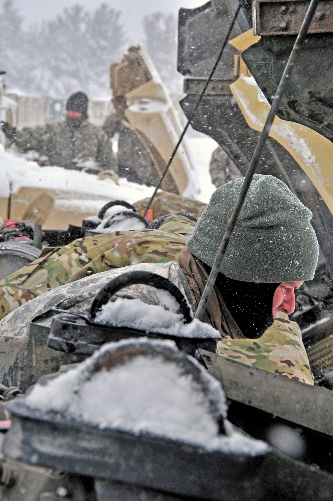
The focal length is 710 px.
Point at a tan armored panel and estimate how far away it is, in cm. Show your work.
Location: (152, 117)
Endpoints: (124, 54), (188, 196)
Size in the image = sqrt((188 - 124)^2 + (196 - 54)^2) = 156 px
Physical size: about 101.3 cm
Distance = focal length * physical size / size in the image = 710 * 101.3 / 156 = 461.0 cm
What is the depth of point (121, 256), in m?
1.764
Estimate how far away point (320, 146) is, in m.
1.838
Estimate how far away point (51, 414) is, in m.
0.810
